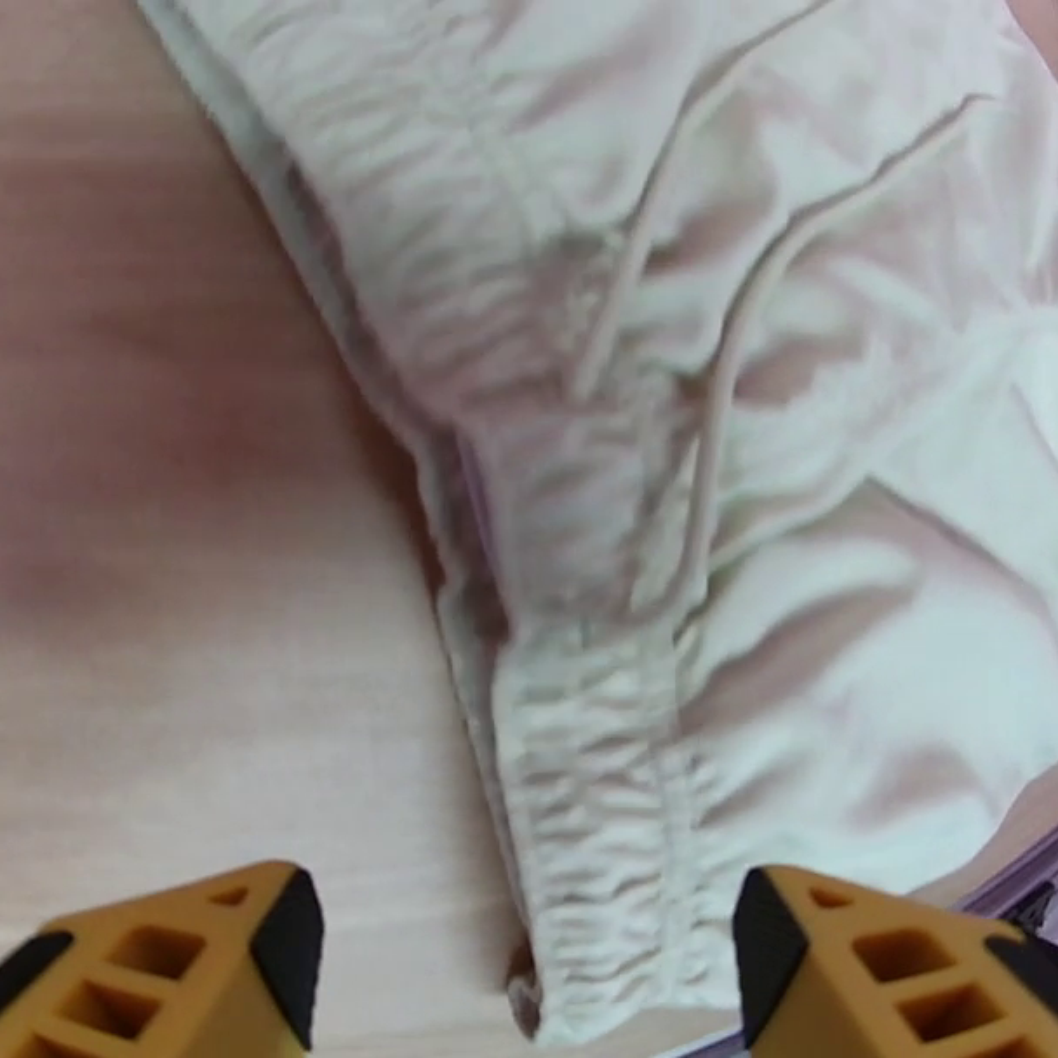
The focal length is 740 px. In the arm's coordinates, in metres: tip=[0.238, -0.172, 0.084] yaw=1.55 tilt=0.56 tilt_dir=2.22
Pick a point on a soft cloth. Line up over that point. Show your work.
Soft cloth: pixel (728, 307)
Going straight down, the gripper lands at: (374, 716)
Offset right in the image ≈ 0.081 m
Offset up in the image ≈ 0.094 m
Image right, in the arm's axes = (cos(yaw), sin(yaw)) = (cos(1.55), sin(1.55)) = (0.021, 1.000)
Image up, in the arm's axes = (-sin(yaw), cos(yaw)) = (-1.000, 0.021)
Move = offset right × image right + offset up × image up = 0.081 × (0.021, 1.000) + 0.094 × (-1.000, 0.021) = (-0.092, 0.083) m
New position = tip + move = (0.238, -0.172) + (-0.092, 0.083) = (0.146, -0.089) m
Distance to move = √((-0.092)² + 0.083²) = 0.124 m
Lined up before moving (within 0.02 m)? 0.124 ≥ 0.02, so no
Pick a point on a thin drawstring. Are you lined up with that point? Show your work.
Thin drawstring: pixel (848, 204)
Going straight down, the gripper lands at: (374, 716)
Offset right in the image ≈ 0.144 m
Offset up in the image ≈ 0.138 m
Image right, in the arm's axes = (cos(yaw), sin(yaw)) = (cos(1.55), sin(1.55)) = (0.021, 1.000)
Image up, in the arm's axes = (-sin(yaw), cos(yaw)) = (-1.000, 0.021)
Move = offset right × image right + offset up × image up = 0.144 × (0.021, 1.000) + 0.138 × (-1.000, 0.021) = (-0.135, 0.147) m
New position = tip + move = (0.238, -0.172) + (-0.135, 0.147) = (0.103, -0.025) m
Distance to move = √((-0.135)² + 0.147²) = 0.200 m
Lined up (within 0.02 m)? 0.200 ≥ 0.02, so no
